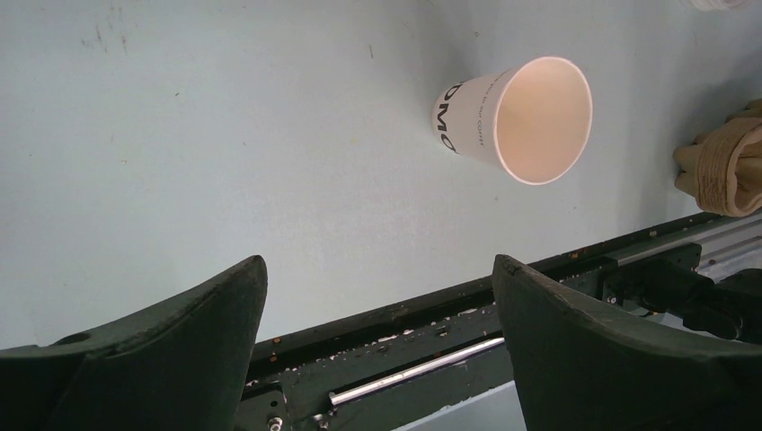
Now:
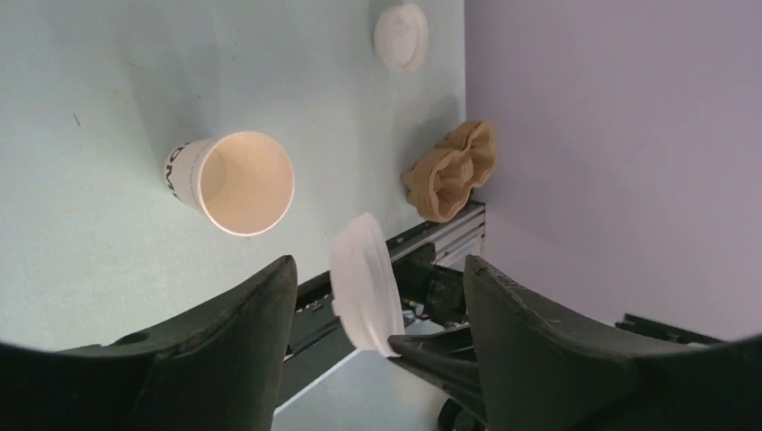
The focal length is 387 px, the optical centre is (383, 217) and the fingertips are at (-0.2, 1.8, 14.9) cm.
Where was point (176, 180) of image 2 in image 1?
[452, 118]
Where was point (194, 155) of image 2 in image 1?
[485, 86]
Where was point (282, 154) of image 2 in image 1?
[584, 90]
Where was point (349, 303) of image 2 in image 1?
out of view
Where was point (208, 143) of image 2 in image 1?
[502, 73]
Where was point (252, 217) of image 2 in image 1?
[538, 163]
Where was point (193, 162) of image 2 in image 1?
[485, 92]
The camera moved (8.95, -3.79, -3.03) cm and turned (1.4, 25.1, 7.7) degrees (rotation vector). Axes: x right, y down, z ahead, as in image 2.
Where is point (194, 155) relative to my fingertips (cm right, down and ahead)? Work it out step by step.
In image 1: (485, 86)
Lens distortion: small
With the camera's turn undone = (485, 86) rotated by (-1.4, -25.1, -7.7) degrees = (295, 97)
Parallax in x = 295 − 194 = 101 px
Pixels from centre = 295 − 383 = -88 px
Depth = (focal length × move right − pixels from centre × move ahead) / parallax = (387 × 8.95 − (-88) × (-3.03)) / 101 = (3463.65 − 266.64) / 101 = 3197.01 / 101 = 31.7 cm
Right of the camera = (x − centre x) × depth / focal length = (194 − 383) × 31.7 / 387 = -15.5 cm
Down from the camera = (y − centre y) × depth / focal length = (155 − 217) × 31.7 / 387 = -5.1 cm
From the fingertips = (right, down, depth) − fingertips = (-15.5, -5.1, 31.7) − (-0.2, 1.8, 14.9) = (-15.3, -6.9, 16.8) cm
Is that point where the fingertips would close? no
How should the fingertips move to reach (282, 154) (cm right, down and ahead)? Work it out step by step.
In image 1: (584, 90)
Lens distortion: small
With the camera's turn undone = (584, 90) rotated by (-1.4, -25.1, -7.7) degrees = (383, 101)
Parallax in x = 383 − 282 = 101 px
Pixels from centre = 383 − 383 = 0 px
Depth = (focal length × move right − pixels from centre × move ahead) / parallax = (387 × 8.95 − 0 × (-3.03)) / 101 = (3463.65 − 0) / 101 = 3463.65 / 101 = 34.3 cm
Right of the camera = (x − centre x) × depth / focal length = (282 − 383) × 34.3 / 387 = -9.0 cm
Down from the camera = (y − centre y) × depth / focal length = (154 − 217) × 34.3 / 387 = -5.6 cm
From the fingertips = (right, down, depth) − fingertips = (-9.0, -5.6, 34.3) − (-0.2, 1.8, 14.9) = (-8.8, -7.4, 19.4) cm
Is that point where the fingertips would close? no
